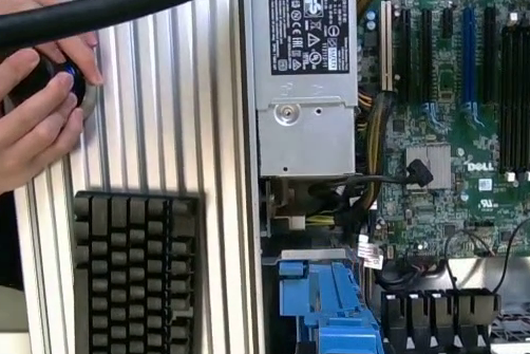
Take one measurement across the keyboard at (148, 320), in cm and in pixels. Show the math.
Physical size ≈ 11.9 cm
Endpoints: (76, 320), (193, 320)
Size in pixels = 193 - 76 = 117 px
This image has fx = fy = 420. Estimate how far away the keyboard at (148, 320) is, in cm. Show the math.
Depth = focal length · physical size / size in pixels = 420 · 11.9 / 117 = 42.7 cm
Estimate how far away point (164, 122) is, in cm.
43.5
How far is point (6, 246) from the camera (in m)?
0.674
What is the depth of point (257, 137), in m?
0.273
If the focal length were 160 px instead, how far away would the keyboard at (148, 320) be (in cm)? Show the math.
Depth = focal length · physical size / size in pixels = 160 · 11.9 / 117 = 16.3 cm
